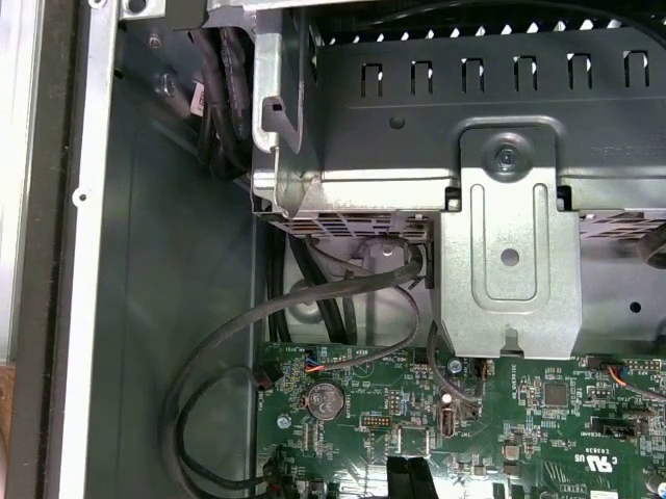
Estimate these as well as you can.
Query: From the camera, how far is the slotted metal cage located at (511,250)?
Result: 14.6 centimeters
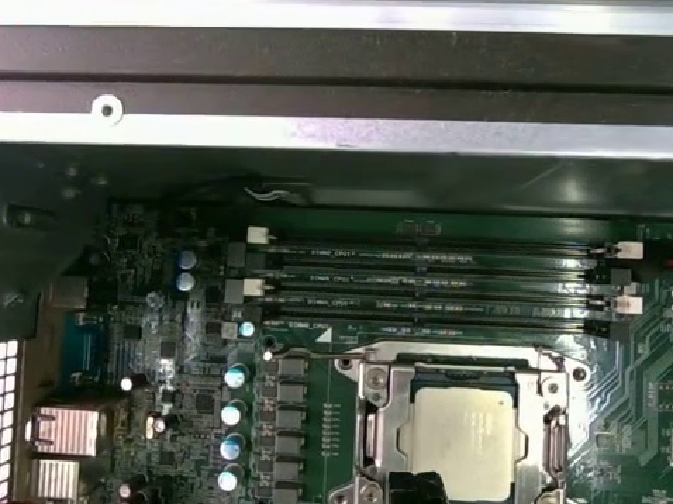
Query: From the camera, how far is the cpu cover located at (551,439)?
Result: 21.8 centimeters
